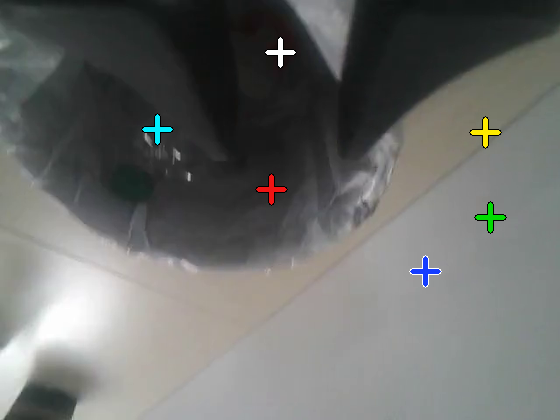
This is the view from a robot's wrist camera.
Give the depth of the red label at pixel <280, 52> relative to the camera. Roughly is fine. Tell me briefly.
Somewhere near 430 mm.

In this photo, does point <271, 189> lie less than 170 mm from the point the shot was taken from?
No.

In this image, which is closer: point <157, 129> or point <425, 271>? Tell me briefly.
Point <157, 129> is the nearer one.

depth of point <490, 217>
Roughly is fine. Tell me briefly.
Somewhere near 467 mm.

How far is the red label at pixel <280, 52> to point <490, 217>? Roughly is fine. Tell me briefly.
280 mm or so.

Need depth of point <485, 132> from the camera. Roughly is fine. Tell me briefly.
Estimated at 511 mm.

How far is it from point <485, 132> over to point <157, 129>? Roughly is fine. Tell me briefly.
It comes to 372 mm.

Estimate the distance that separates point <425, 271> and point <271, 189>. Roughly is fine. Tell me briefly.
roughly 226 mm

